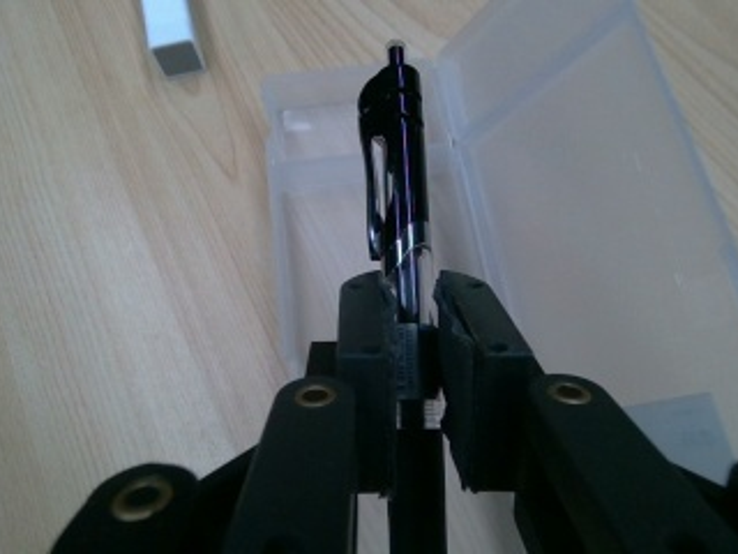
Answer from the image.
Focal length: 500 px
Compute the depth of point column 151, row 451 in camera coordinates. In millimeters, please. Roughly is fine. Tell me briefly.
Maybe 173 millimeters.
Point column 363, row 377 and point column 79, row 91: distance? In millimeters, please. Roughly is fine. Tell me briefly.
Looks like 220 millimeters.
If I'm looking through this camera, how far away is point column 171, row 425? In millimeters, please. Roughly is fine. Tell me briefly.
Around 175 millimeters.
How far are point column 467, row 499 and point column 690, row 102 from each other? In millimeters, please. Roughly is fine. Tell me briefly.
Estimated: 195 millimeters.
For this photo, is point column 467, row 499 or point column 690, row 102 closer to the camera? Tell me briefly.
Should be point column 467, row 499.
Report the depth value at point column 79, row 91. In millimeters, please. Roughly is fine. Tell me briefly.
I'd estimate 223 millimeters.
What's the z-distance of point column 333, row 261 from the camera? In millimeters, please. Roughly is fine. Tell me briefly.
About 196 millimeters.
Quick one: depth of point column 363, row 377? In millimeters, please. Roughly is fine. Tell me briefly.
The camera is 75 millimeters from point column 363, row 377.
